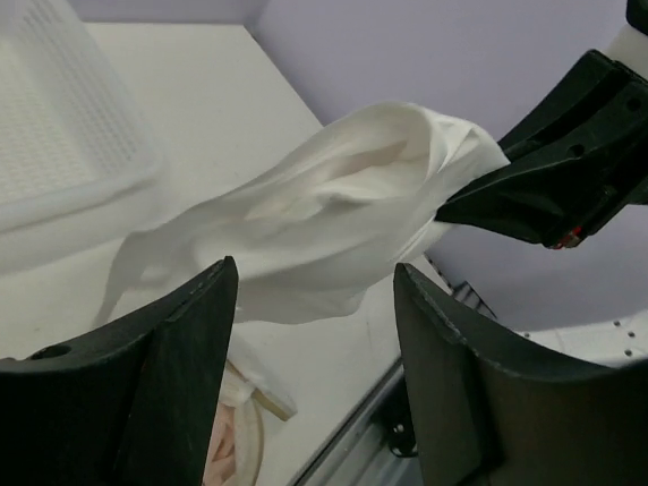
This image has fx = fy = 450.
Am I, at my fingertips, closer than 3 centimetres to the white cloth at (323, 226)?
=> no
